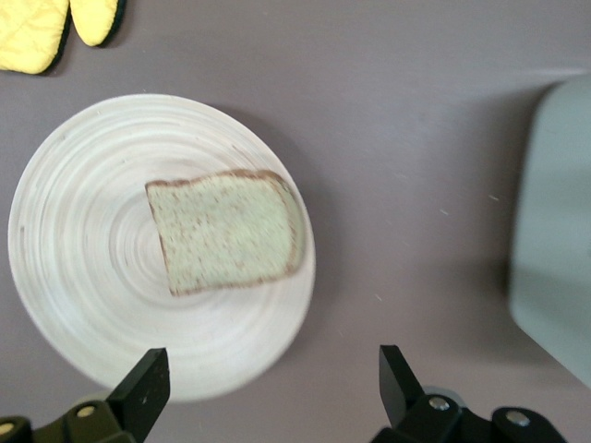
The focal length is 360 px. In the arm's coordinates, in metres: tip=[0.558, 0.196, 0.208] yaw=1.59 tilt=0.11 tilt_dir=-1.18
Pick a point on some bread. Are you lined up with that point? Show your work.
Bread: pixel (231, 226)
Spot straight below the gripper: (302, 260)
Offset right in the picture ≈ -0.065 m
Offset up in the picture ≈ 0.030 m
Picture right, in the arm's axes = (cos(yaw), sin(yaw)) = (cos(1.59), sin(1.59)) = (-0.019, 1.000)
Picture up, in the arm's axes = (-sin(yaw), cos(yaw)) = (-1.000, -0.019)
Move = offset right × picture right + offset up × picture up = -0.065 × (-0.019, 1.000) + 0.030 × (-1.000, -0.019) = (-0.029, -0.066) m
Target = tip + move = (0.558, 0.196) + (-0.029, -0.066) = (0.529, 0.130) m
Length of the move = √((-0.029)² + (-0.066)²) = 0.072 m
Lined up (within 0.02 m)? 0.072 ≥ 0.02, so no
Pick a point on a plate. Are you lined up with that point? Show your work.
Plate: pixel (87, 262)
Spot straight below the gripper: (302, 260)
Offset right in the picture ≈ -0.230 m
Offset up in the picture ≈ -0.012 m
Picture right, in the arm's axes = (cos(yaw), sin(yaw)) = (cos(1.59), sin(1.59)) = (-0.019, 1.000)
Picture up, in the arm's axes = (-sin(yaw), cos(yaw)) = (-1.000, -0.019)
Move = offset right × picture right + offset up × picture up = -0.230 × (-0.019, 1.000) + (-0.012) × (-1.000, -0.019) = (0.016, -0.230) m
Target = tip + move = (0.558, 0.196) + (0.016, -0.230) = (0.574, -0.034) m
Length of the move = √(0.016² + (-0.230)²) = 0.231 m
Lined up (within 0.02 m)? 0.231 ≥ 0.02, so no
